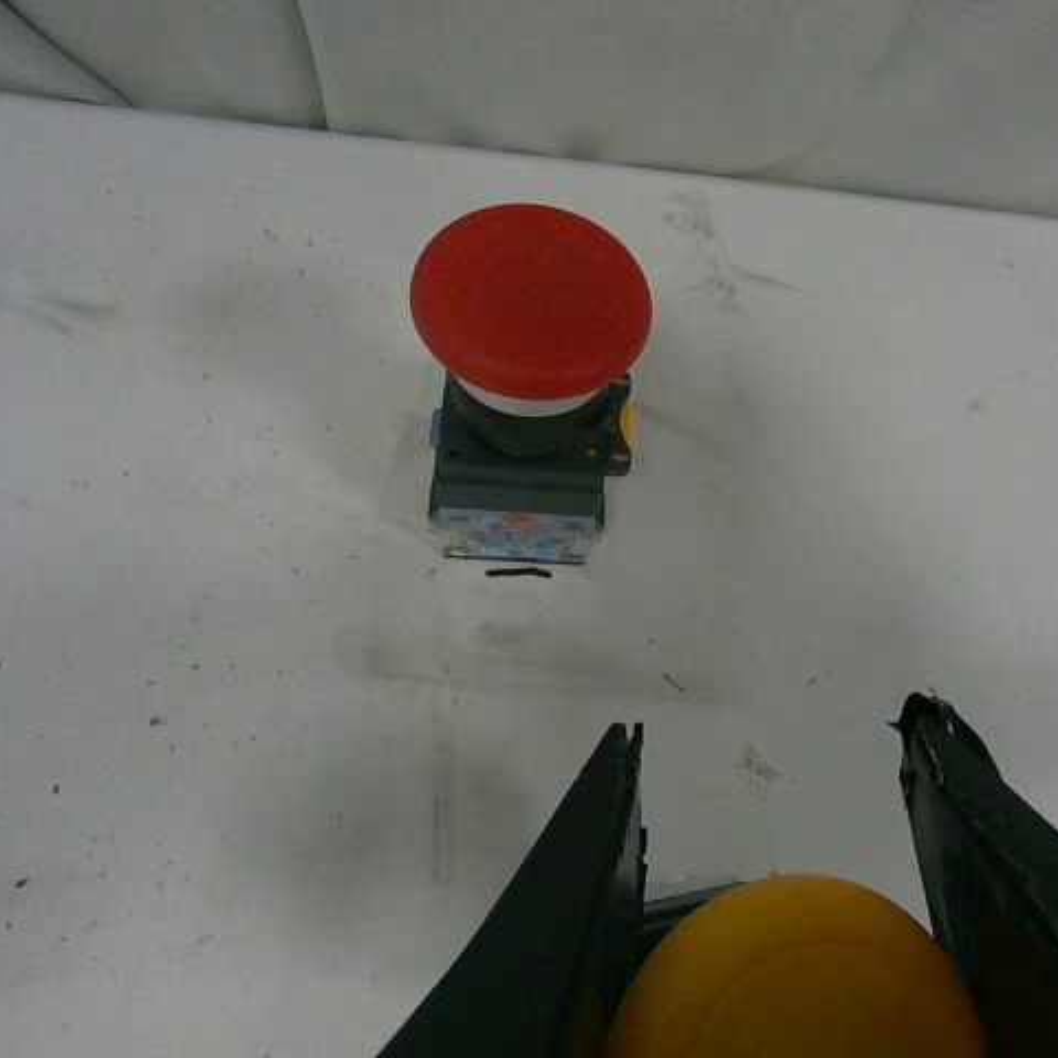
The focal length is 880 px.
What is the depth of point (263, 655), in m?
0.179
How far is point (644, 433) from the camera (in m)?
0.220
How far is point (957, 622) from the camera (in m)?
0.213
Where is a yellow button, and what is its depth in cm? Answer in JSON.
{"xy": [794, 970], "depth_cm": 7.2}
